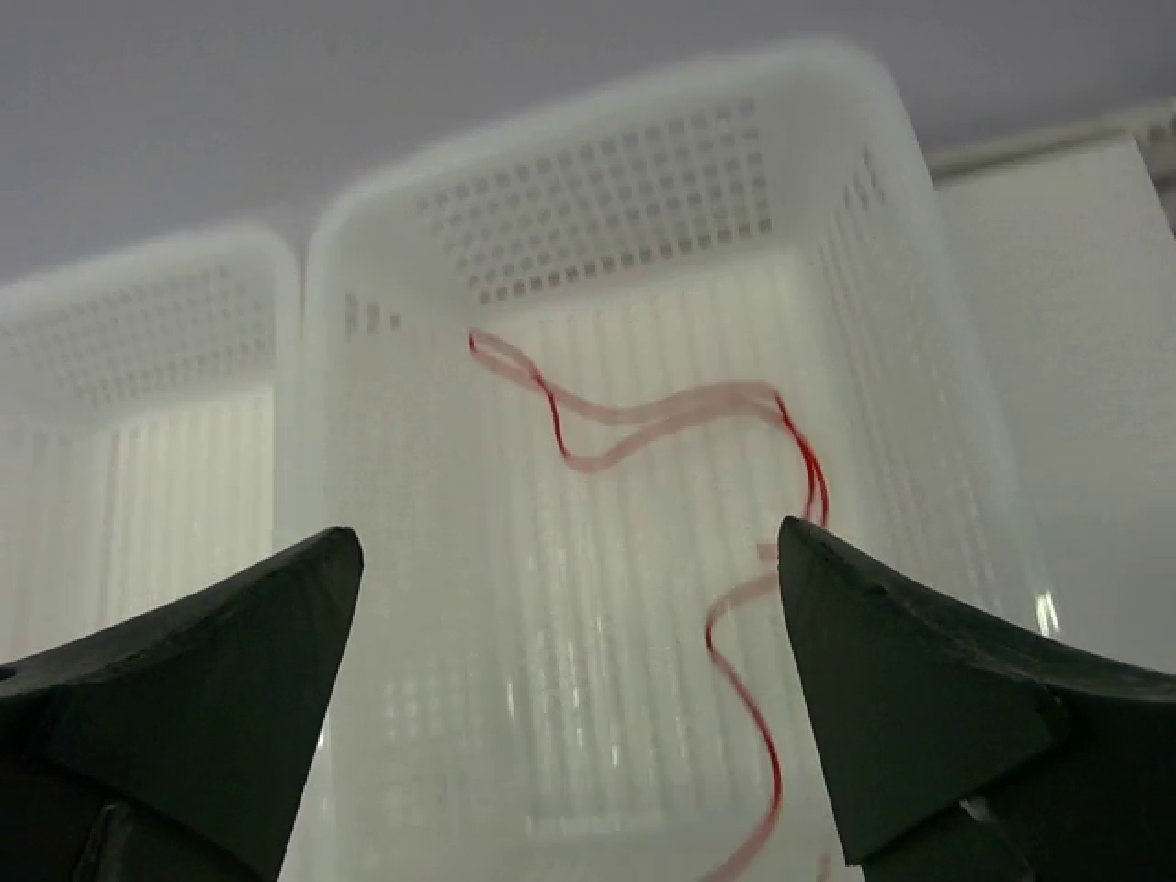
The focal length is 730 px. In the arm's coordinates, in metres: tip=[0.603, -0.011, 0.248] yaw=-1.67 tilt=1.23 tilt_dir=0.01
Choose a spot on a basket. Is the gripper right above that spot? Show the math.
Basket: pixel (607, 193)
Where the gripper would land: (709, 629)
Gap right in the picture ≈ -0.025 m
Gap up in the picture ≈ 0.191 m
Picture right, in the arm's axes = (cos(yaw), sin(yaw)) = (cos(-1.67), sin(-1.67)) = (-0.099, -0.995)
Picture up, in the arm's axes = (-sin(yaw), cos(yaw)) = (0.995, -0.099)
Move = gap right × picture right + gap up × picture up = -0.025 × (-0.099, -0.995) + 0.191 × (0.995, -0.099) = (0.193, 0.006) m
Goal = tip + move = (0.603, -0.011) + (0.193, 0.006) = (0.796, -0.005) m
Length of the move = √(0.193² + 0.006²) = 0.193 m
Lined up (within 0.02 m)? 0.193 ≥ 0.02, so no
